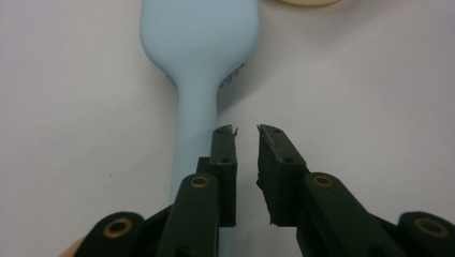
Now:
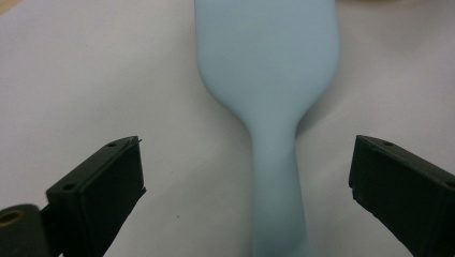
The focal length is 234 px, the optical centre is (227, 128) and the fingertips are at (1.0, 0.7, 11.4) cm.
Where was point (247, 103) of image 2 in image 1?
[179, 64]
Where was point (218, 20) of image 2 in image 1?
out of view
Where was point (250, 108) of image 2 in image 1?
[181, 68]
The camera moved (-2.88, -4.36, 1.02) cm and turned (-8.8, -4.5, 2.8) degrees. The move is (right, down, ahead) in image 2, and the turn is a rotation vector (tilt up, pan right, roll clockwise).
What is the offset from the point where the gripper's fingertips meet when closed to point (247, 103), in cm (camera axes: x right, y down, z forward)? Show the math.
Same point in image 1: (179, 64)
Lens distortion: small
With the camera's turn undone = (179, 64) rotated by (8.8, 4.5, -2.8) degrees = (192, 27)
Disparity in y = 27 − 103 = -76 px
Pixels from centre = 27 − 128 = -101 px
Depth = (focal length × move down − pixels from centre × move ahead) ÷ disparity = (234 × (-4.36) − (-101) × 1.02) ÷ (-76) = (-1020.24 − (-103.02)) ÷ (-76) = -917.22 ÷ (-76) = 12.1 cm
Right of the camera = (x − centre x) × depth ÷ focal length = (247 − 227) × 12.1 ÷ 234 = 1.0 cm
Down from the camera = (y − centre y) × depth ÷ focal length = (103 − 128) × 12.1 ÷ 234 = -1.3 cm
From the fingertips = (right, down, depth) − fingertips = (1.0, -1.3, 12.1) − (1.0, 0.7, 11.4) = (0.0, -2.0, 0.7) cm
Between the fingers? maybe
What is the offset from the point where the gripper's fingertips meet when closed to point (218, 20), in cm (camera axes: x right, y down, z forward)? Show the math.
Same point in image 1: out of view, so can't triangulate
Depth by eye ≈ 12.3 cm
Right of the camera = (x − centre x) × depth ÷ focal length = (218 − 227) × 12.3 ÷ 234 = -0.5 cm
Down from the camera = (y − centre y) × depth ÷ focal length = (20 − 128) × 12.3 ÷ 234 = -5.7 cm
From the fingertips = (right, down, depth) − fingertips = (-0.5, -5.7, 12.3) − (1.0, 0.7, 11.4) = (-1.5, -6.4, 0.9) cm
Between the fingers? no
